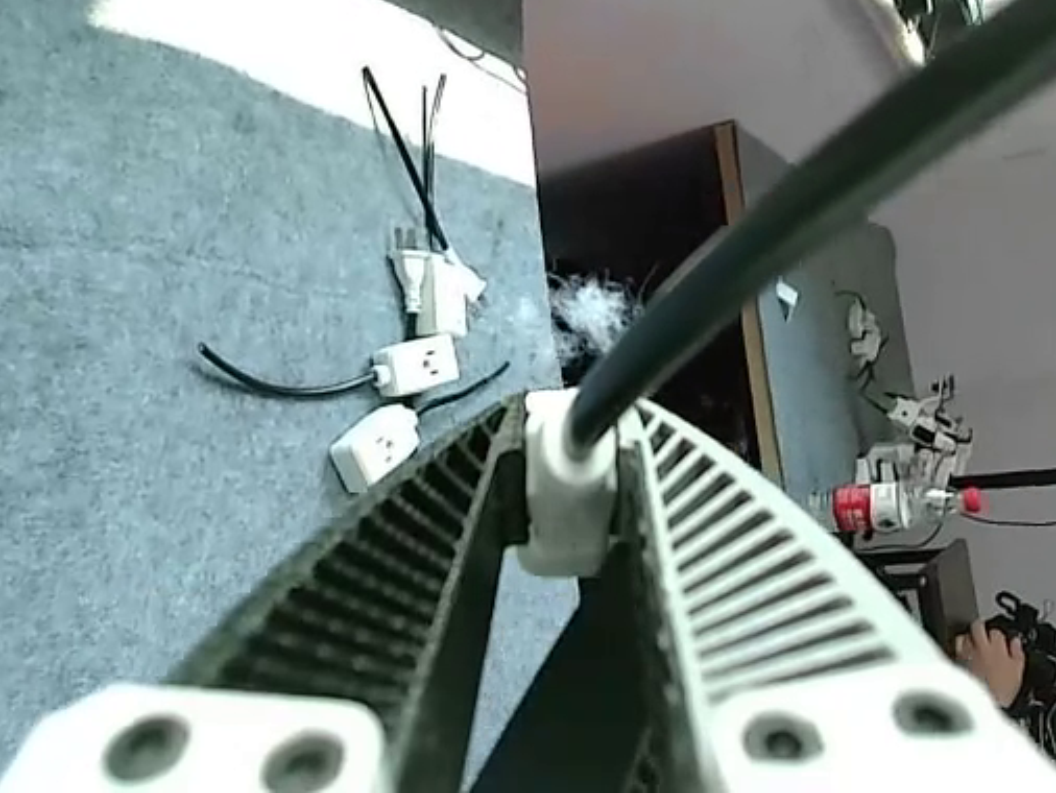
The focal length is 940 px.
If someone denied that the outlet sockets is nearer the camera than the plug, would they be right or wrong?

Right

Pulled directly away from the camera, would the plug lead the way ahead of the outlet sockets?

No

